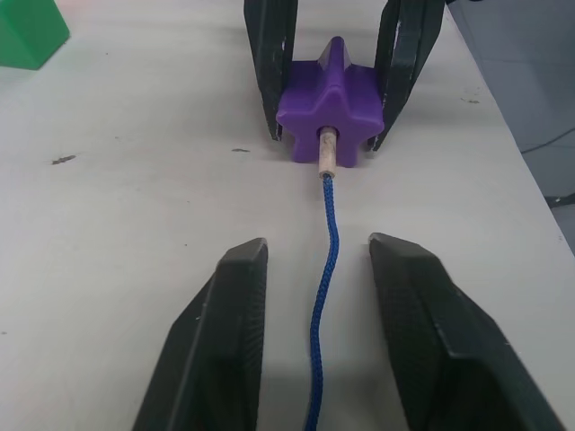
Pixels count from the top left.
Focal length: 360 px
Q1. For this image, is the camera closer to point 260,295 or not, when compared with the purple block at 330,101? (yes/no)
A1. Yes

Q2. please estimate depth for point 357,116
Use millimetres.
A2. 108mm

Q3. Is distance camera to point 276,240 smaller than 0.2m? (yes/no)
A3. Yes

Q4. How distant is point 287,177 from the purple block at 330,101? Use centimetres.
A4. 3.0cm

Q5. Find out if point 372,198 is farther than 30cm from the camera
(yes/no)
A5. No

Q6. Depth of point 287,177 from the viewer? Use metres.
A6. 0.121m

